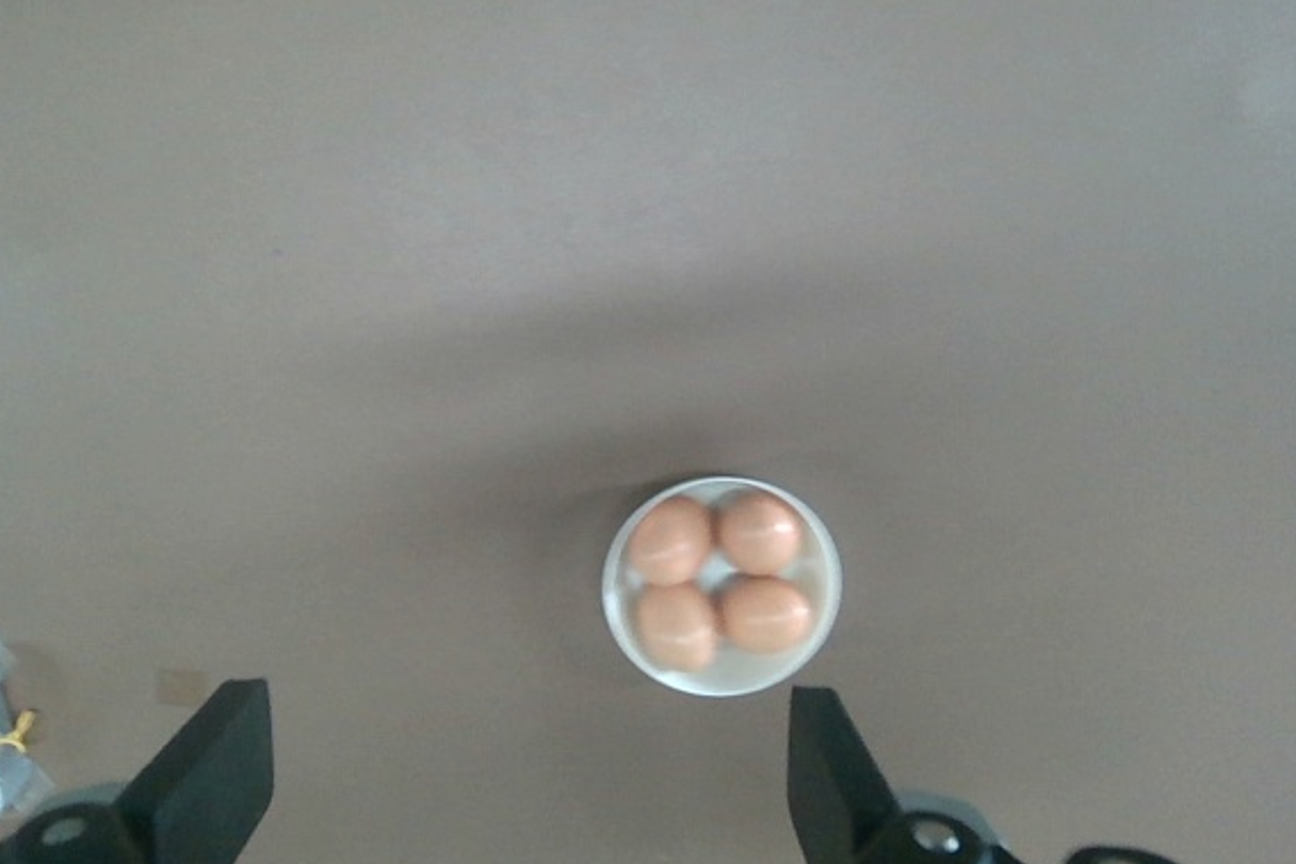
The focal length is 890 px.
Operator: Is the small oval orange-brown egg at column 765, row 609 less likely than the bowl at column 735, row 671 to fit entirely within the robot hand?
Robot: No
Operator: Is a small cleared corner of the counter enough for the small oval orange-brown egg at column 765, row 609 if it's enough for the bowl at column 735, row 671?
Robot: Yes
